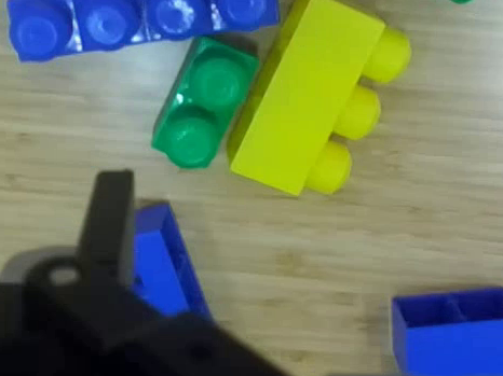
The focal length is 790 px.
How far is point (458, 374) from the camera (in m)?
0.419
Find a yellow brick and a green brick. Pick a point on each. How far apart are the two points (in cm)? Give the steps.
Yellow brick: at (310, 101), depth: about 37.7 cm
Green brick: at (208, 93), depth: about 37.6 cm
Offset across the image: about 4.8 cm
Depth offset = 37.7 - 37.6 = 0.1 cm
Total distance = sqrt(offset across the image^2 + depth offset^2) = sqrt(4.8^2 + 0.1^2) = 4.8 cm
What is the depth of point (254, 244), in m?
0.437
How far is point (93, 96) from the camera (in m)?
0.409
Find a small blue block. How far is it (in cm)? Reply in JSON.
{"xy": [108, 15], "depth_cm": 36.0}
